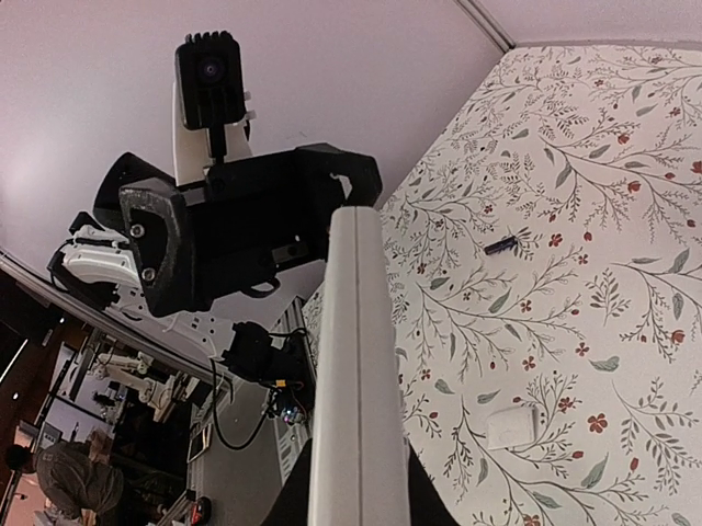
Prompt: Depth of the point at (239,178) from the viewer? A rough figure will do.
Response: 0.19 m

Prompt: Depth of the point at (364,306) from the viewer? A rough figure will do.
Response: 0.08 m

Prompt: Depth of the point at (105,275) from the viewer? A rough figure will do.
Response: 0.36 m

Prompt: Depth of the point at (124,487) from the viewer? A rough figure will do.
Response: 2.11 m

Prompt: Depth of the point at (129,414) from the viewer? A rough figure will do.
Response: 3.11 m

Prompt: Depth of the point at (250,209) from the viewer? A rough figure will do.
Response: 0.20 m

